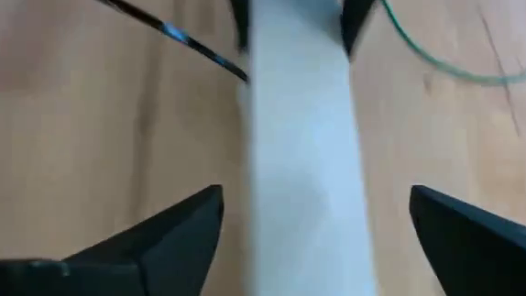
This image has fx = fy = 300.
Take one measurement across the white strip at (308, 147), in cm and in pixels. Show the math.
Physical span ≈ 4.5 cm
Opposite edges: (249, 147), (357, 147)
Span in the image = 357 - 249 = 108 px
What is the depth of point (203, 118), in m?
0.183
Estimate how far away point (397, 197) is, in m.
0.185
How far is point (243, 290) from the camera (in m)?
0.155
